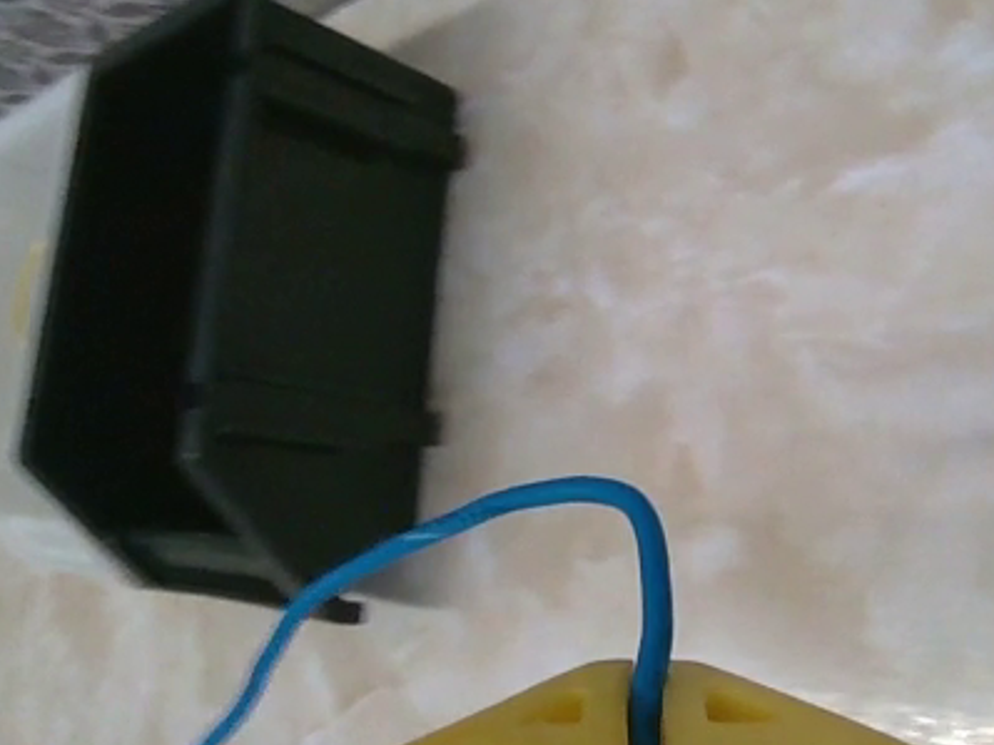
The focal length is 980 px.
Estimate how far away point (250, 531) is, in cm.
24.8
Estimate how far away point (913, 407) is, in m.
0.20
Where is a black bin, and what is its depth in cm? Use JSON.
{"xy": [232, 422], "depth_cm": 24.3}
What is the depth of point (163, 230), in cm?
34.7
